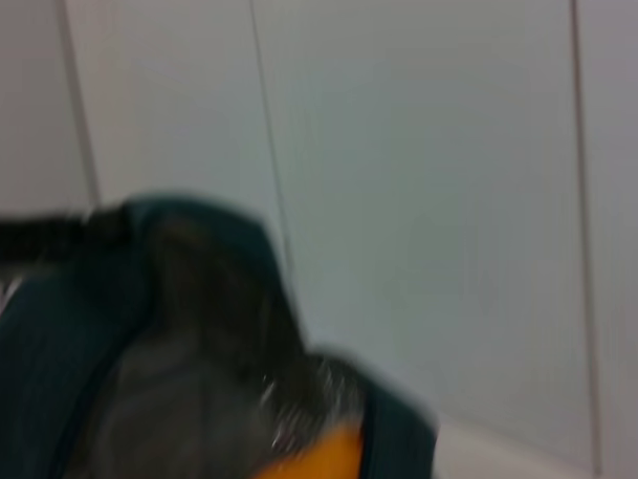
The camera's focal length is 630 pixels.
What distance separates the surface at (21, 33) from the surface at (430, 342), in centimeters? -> 95.5 centimeters.
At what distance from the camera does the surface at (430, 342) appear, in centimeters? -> 53.2 centimeters.
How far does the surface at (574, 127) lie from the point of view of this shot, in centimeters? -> 37.6 centimeters.
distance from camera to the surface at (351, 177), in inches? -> 22.2 inches.
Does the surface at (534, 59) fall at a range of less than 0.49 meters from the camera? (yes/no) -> Yes.
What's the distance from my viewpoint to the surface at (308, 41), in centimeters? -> 57.1 centimeters.
